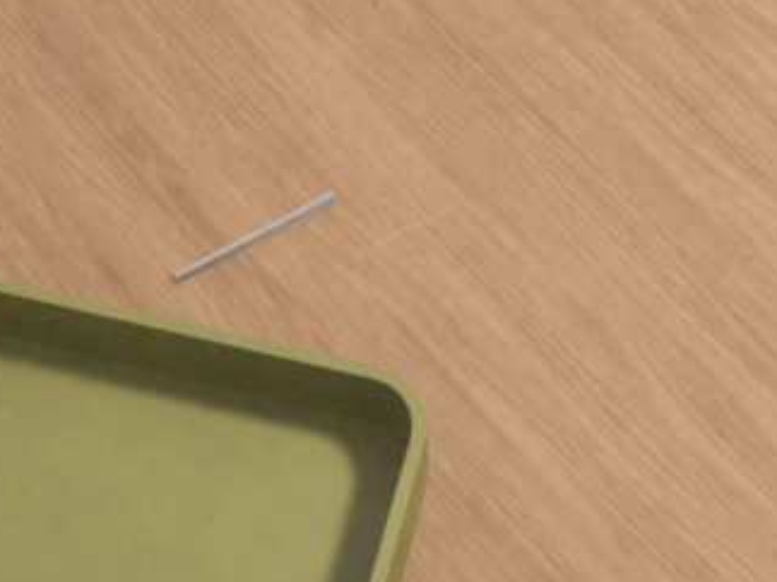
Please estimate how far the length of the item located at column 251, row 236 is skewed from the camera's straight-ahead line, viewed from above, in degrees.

64

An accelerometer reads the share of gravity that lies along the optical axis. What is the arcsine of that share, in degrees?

63

